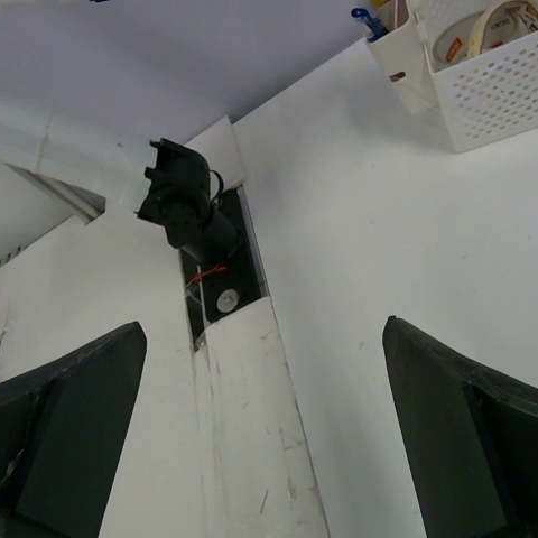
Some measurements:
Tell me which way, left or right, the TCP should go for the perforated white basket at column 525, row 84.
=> Right
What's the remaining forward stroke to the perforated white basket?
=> Approximately 29.1 cm
